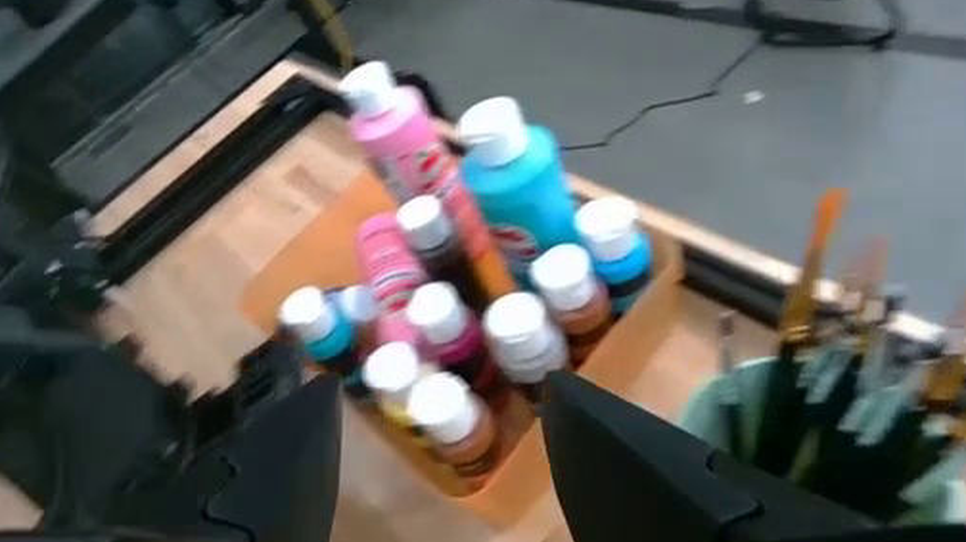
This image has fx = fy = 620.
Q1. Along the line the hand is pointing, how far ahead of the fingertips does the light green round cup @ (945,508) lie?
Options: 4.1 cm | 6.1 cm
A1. 6.1 cm

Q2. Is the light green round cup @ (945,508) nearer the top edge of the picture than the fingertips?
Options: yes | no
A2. no

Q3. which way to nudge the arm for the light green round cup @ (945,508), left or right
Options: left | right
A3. right

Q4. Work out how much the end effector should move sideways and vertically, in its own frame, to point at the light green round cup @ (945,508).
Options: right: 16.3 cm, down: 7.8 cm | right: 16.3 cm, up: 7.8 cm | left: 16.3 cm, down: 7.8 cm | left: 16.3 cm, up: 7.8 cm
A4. right: 16.3 cm, down: 7.8 cm

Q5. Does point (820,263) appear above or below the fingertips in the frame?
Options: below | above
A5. above

